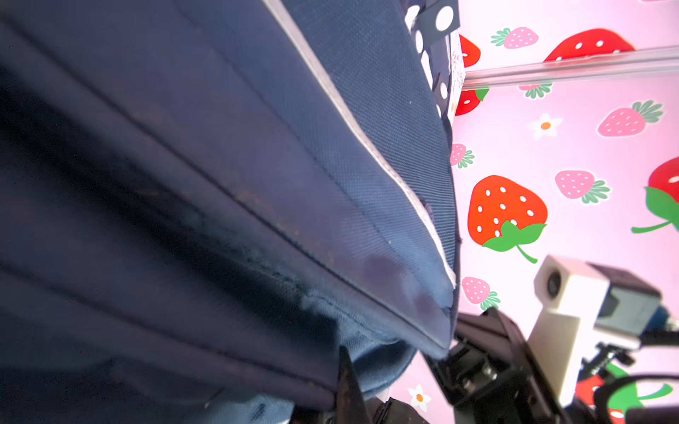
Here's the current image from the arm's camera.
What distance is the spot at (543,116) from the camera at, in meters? about 0.598 m
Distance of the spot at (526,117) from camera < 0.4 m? nope
